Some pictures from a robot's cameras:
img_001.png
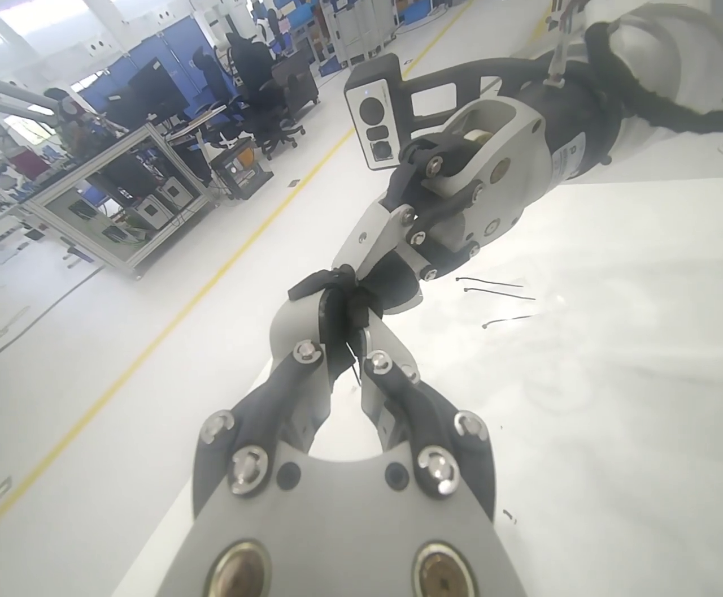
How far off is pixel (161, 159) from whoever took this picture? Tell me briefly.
Roughly 256.8 centimeters.
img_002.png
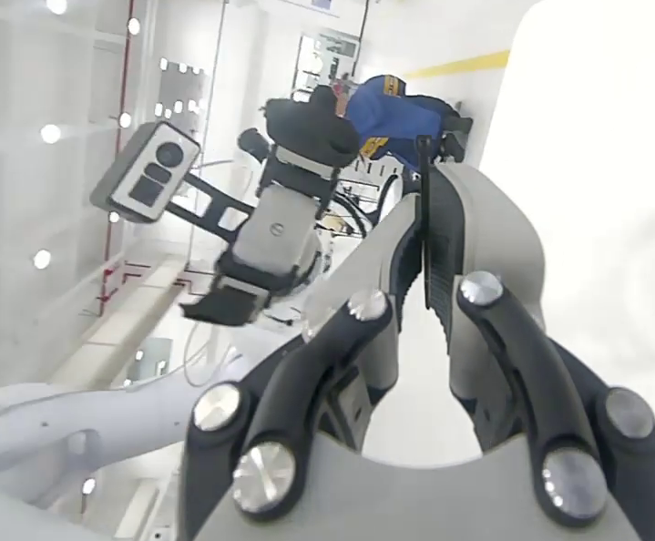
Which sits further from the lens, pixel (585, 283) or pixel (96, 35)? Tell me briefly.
I think pixel (96, 35).
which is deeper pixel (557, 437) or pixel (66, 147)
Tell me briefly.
Pixel (66, 147) is deeper.
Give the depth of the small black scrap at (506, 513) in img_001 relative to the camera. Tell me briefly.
About 24.5 centimeters from the camera.
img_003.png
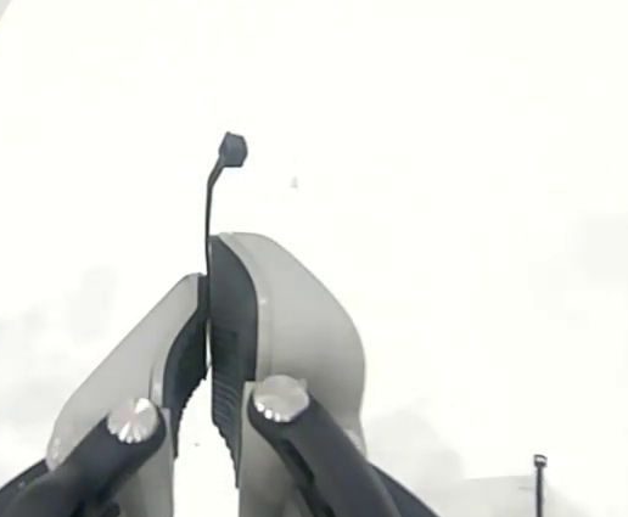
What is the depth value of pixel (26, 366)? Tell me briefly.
That's 40.6 centimeters.
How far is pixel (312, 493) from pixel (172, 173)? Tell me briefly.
Approximately 38.3 centimeters.
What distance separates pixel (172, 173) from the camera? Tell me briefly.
Maybe 42.6 centimeters.
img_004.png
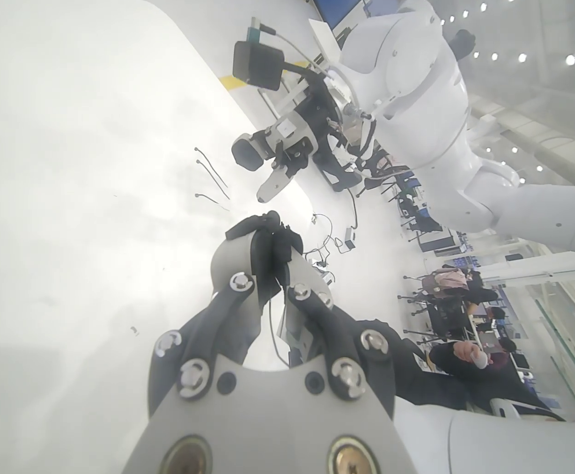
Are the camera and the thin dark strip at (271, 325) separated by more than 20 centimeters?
yes
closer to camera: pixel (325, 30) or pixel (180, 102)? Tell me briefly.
Pixel (180, 102) is closest.
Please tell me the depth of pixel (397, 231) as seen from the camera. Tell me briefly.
I'd say 428.5 centimeters.
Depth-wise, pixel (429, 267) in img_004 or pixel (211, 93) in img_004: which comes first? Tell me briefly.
The closer one is pixel (211, 93) in img_004.
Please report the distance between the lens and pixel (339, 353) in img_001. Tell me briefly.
The depth is 11.9 centimeters.
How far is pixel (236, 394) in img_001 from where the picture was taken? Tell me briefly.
Close to 127.7 centimeters.
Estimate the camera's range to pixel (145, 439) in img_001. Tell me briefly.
Its depth is about 132.2 centimeters.
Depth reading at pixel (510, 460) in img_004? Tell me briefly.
It's roughly 21.2 centimeters from the lens.
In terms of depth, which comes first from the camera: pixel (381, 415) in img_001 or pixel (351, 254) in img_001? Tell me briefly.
Going with pixel (381, 415) in img_001.
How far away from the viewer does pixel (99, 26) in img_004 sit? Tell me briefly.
Around 30.6 centimeters.
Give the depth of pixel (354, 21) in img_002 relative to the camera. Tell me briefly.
619.4 centimeters.
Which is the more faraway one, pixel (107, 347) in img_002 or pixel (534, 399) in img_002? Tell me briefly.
Pixel (107, 347) in img_002, by depth.
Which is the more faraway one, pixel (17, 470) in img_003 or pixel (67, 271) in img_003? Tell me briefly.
My answer is pixel (67, 271) in img_003.
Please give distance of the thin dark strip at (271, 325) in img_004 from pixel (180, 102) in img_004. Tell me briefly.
Looks like 46.5 centimeters.
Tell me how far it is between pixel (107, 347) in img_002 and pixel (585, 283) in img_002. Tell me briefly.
It comes to 748.0 centimeters.
